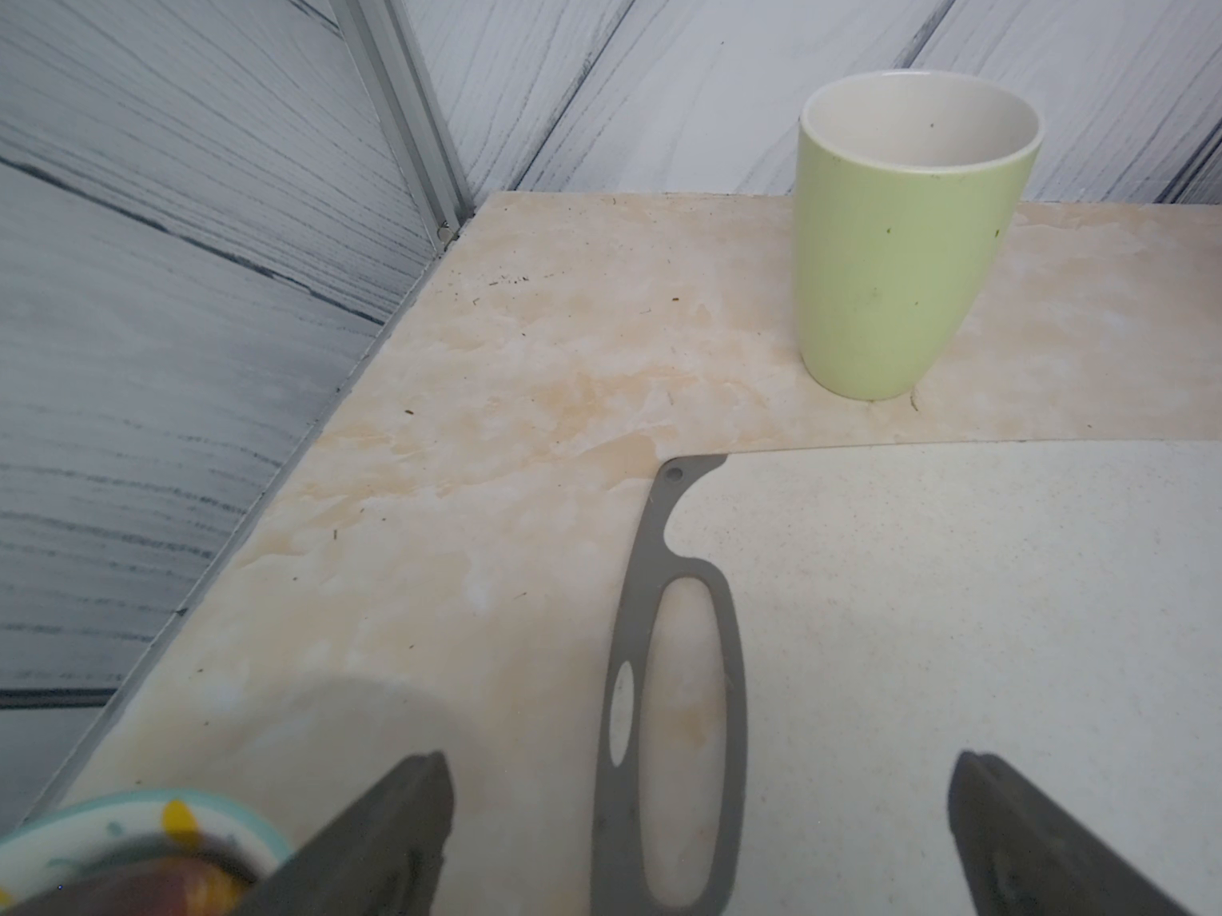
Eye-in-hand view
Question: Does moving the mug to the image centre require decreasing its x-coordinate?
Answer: yes

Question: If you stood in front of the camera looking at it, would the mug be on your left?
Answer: yes

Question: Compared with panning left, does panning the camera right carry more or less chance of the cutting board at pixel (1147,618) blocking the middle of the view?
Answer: more

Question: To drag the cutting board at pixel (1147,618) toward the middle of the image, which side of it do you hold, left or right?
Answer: left

